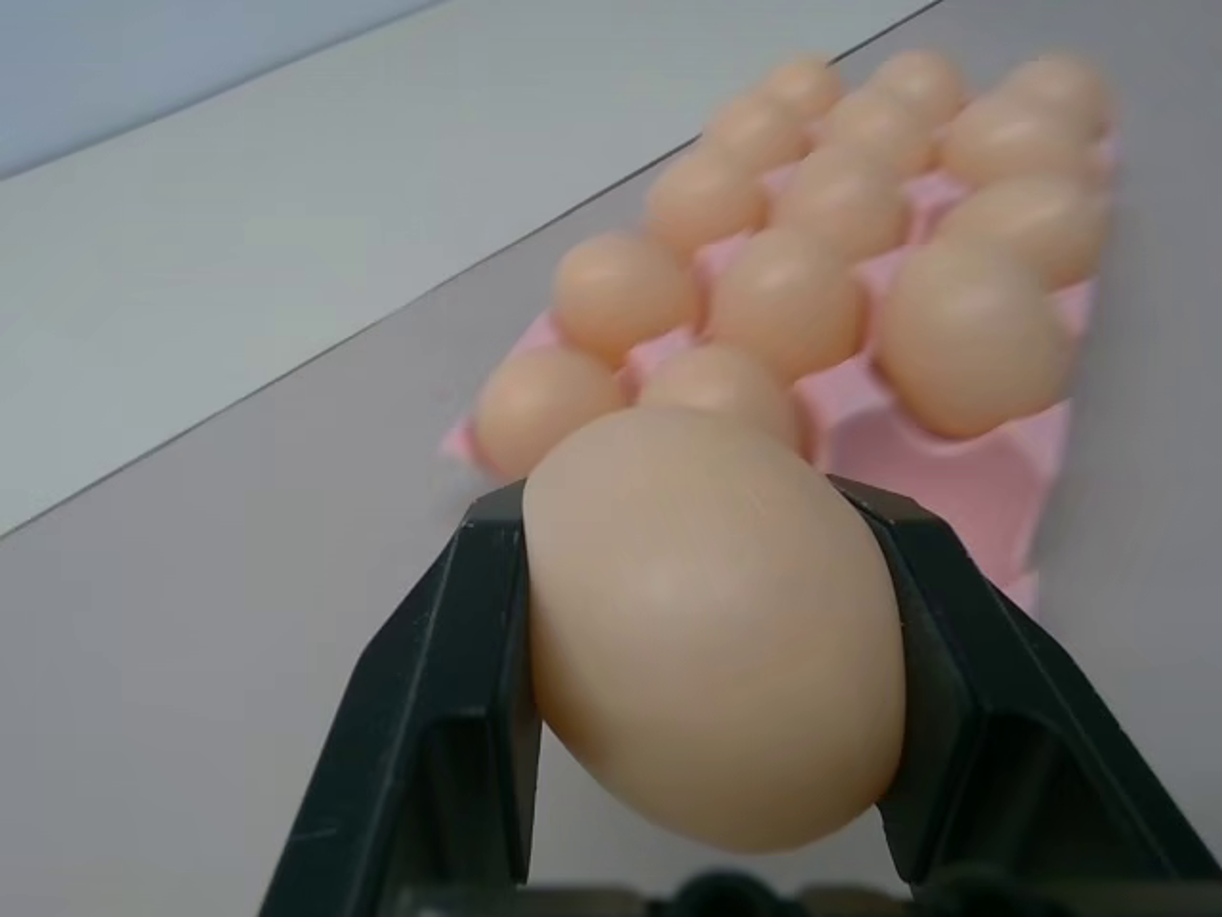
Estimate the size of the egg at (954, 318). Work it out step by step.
Real span ≈ 4.3 cm
Edges: (916, 253), (1014, 417)
Span in pixels = √((1014 - 916)² + (417 - 253)²) = 191 px
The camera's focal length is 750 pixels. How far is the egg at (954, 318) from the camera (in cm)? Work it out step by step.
Distance from the camera = focal length · real span / span in pixels = 750 · 4.3 / 191 = 16.9 cm
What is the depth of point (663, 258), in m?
0.201
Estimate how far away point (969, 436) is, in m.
0.163
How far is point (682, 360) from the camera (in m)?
0.165
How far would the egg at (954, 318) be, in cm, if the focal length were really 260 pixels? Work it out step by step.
Distance from the camera = focal length · real span / span in pixels = 260 · 4.3 / 191 = 5.9 cm
